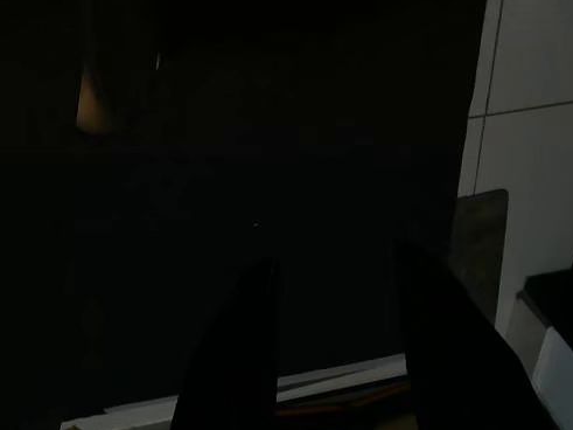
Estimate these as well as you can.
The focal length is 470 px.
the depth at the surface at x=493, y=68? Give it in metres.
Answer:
About 0.643 m.
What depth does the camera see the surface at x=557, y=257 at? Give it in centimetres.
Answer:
Somewhere near 91.4 cm.
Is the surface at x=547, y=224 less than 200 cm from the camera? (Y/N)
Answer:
Y
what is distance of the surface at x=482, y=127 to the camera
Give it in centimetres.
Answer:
It's 70.9 cm away.
